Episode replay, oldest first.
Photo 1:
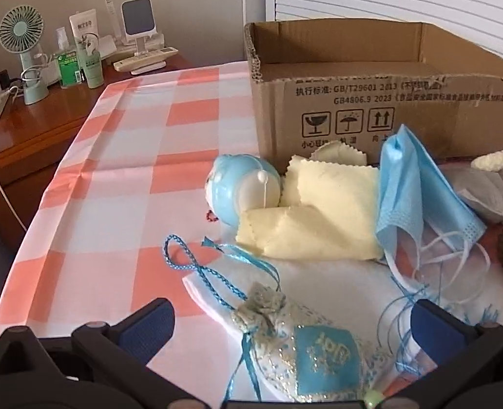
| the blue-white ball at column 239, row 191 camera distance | 210 mm |
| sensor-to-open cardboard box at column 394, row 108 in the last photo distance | 241 mm |
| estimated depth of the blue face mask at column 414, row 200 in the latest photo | 170 mm |
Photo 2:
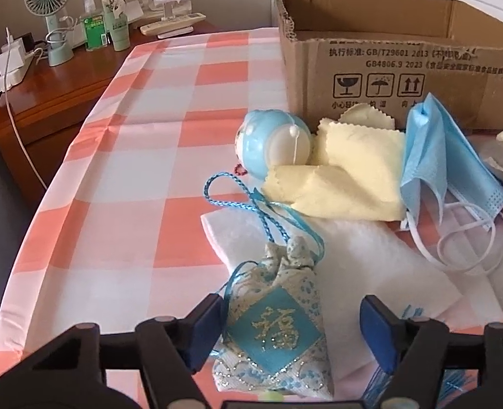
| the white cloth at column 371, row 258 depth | 178 mm |
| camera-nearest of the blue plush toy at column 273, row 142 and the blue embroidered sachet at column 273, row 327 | the blue embroidered sachet |
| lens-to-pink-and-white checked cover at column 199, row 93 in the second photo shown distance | 343 mm |
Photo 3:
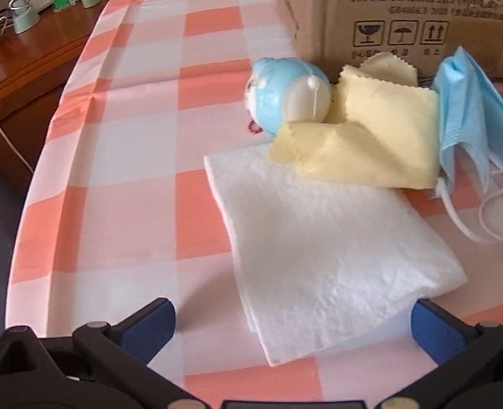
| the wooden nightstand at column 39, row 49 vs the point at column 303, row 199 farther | the wooden nightstand at column 39, row 49 |
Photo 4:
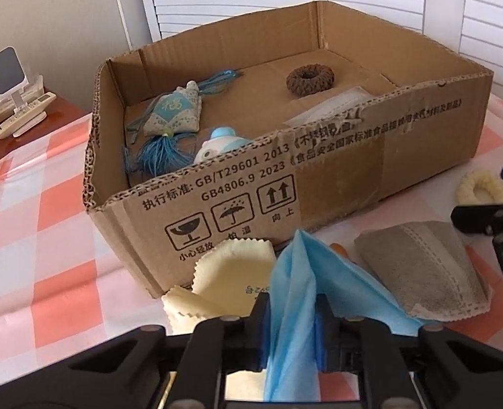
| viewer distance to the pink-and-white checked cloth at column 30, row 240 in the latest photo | 264 mm |
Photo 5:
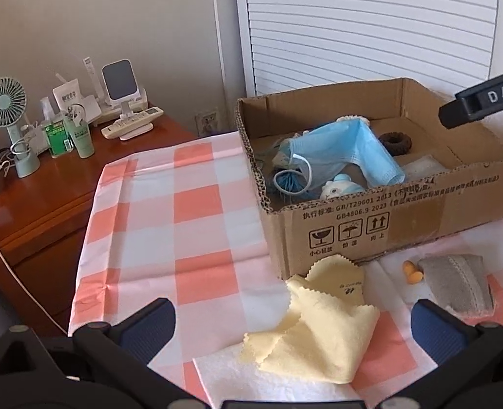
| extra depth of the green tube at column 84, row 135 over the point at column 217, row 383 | 426 mm |
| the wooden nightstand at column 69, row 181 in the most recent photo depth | 615 mm |
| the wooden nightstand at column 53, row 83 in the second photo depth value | 577 mm |
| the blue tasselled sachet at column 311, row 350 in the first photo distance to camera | 138 mm |
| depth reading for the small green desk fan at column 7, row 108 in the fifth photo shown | 607 mm |
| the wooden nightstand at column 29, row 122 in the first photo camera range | 570 mm |
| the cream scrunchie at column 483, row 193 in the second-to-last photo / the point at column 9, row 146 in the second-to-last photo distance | 682 mm |
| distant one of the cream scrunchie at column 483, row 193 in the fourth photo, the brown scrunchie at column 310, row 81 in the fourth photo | the brown scrunchie |
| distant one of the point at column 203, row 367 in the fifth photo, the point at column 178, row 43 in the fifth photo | the point at column 178, row 43 in the fifth photo |
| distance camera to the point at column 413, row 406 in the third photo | 56 mm |
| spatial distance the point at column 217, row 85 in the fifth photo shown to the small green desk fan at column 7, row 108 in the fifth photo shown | 654 mm |
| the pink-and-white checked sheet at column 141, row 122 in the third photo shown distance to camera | 235 mm |
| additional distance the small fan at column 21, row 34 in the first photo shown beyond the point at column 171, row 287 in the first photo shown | 373 mm |
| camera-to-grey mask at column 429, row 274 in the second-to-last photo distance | 150 mm |
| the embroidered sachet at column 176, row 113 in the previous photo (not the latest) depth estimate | 288 mm |
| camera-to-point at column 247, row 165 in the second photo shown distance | 224 mm |
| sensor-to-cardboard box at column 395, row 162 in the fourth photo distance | 204 mm |
